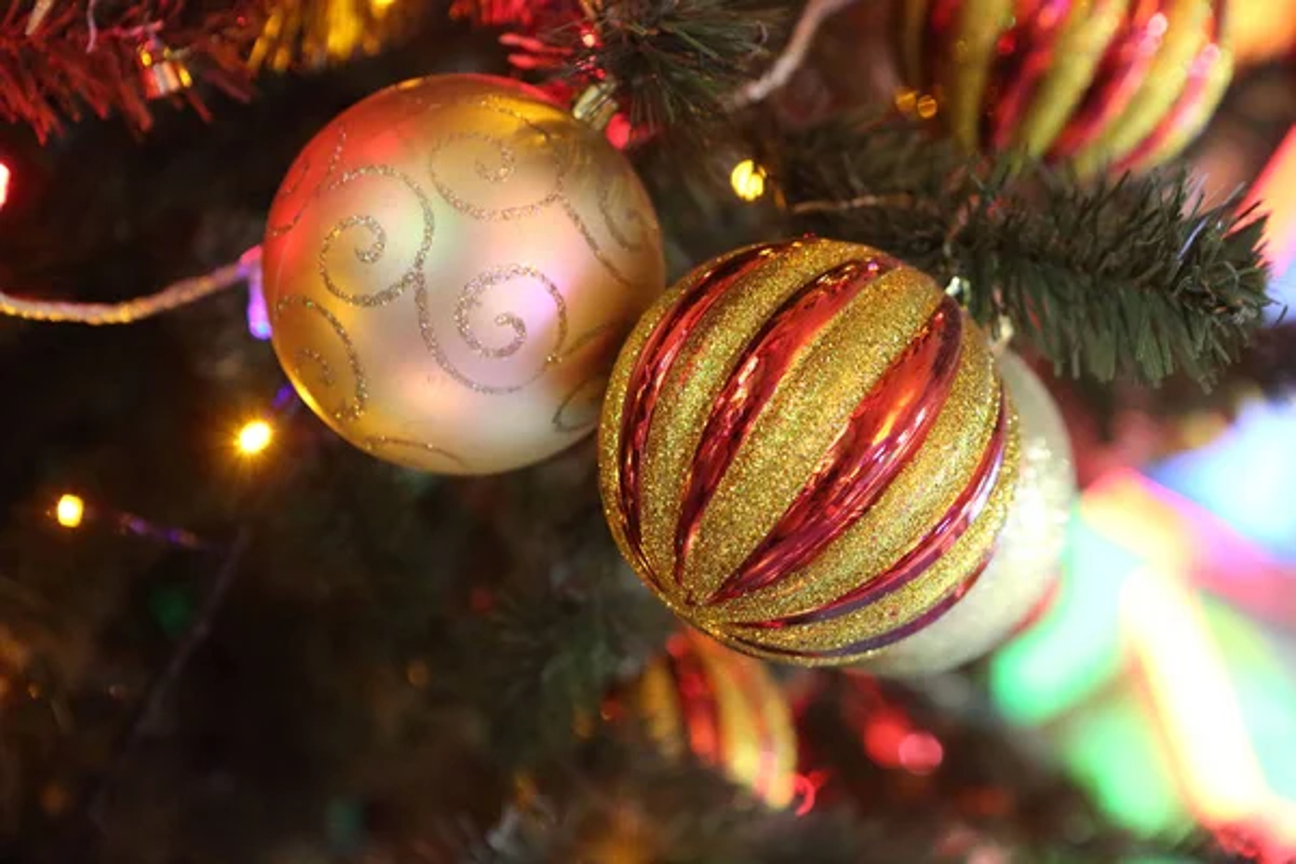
Operator: Could you tell me the width of the pale gold swirled ornament (cm)?
Robot: 7.8 centimeters
Operator: Not the length, the width: how wide is the christmas ornament ball at pixel [806, 452] (cm)?
Robot: 7.9 centimeters
Operator: Estimate the distance that separates the pale gold swirled ornament at pixel [459, 271] and the christmas ornament ball at pixel [806, 452]. [cm]
Robot: 7.6 centimeters
